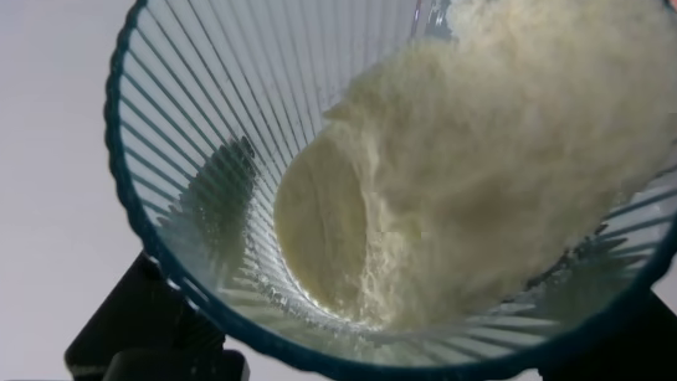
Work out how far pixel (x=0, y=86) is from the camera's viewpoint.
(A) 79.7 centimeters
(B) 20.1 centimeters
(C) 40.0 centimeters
(C)
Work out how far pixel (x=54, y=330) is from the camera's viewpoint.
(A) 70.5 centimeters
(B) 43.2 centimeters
(B)
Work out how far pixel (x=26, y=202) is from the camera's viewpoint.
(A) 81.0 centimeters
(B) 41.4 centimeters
(B)
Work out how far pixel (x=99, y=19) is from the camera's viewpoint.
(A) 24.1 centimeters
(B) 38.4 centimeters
(B)
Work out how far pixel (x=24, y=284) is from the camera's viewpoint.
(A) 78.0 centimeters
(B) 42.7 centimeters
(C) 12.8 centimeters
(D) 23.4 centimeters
(B)
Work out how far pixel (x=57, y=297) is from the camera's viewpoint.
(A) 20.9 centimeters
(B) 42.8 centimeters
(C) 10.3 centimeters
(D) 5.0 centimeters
(B)
